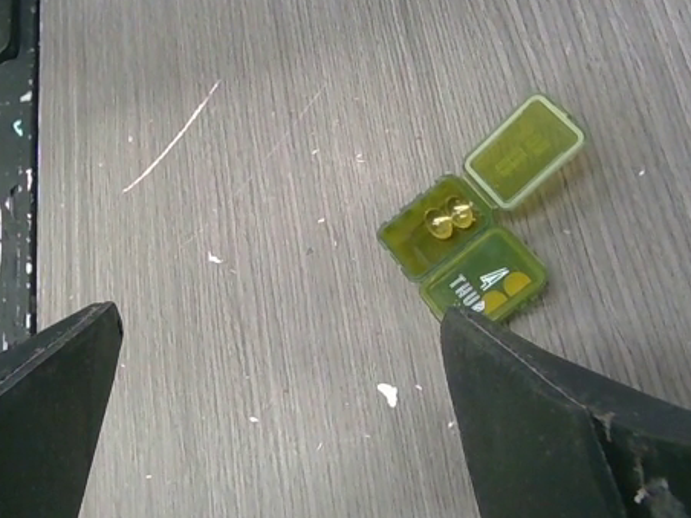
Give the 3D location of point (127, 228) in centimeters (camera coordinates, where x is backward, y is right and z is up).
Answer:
(-31.2, -11.7, 1.6)

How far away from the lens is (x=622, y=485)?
7.3cm

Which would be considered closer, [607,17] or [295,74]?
[607,17]

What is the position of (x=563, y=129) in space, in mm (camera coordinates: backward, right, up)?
(-225, 79, 47)

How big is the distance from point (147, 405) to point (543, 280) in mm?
189

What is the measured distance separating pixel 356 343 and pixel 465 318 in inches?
5.10

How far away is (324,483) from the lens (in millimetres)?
252

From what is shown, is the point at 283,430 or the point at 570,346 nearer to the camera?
the point at 570,346

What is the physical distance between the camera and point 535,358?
108mm

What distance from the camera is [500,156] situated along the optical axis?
9.29 inches

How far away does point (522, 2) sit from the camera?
27.0 centimetres

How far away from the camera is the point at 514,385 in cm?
10.5

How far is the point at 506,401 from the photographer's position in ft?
0.357

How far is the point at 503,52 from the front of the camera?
0.268 meters

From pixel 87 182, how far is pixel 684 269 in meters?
0.290

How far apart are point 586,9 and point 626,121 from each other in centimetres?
5.4
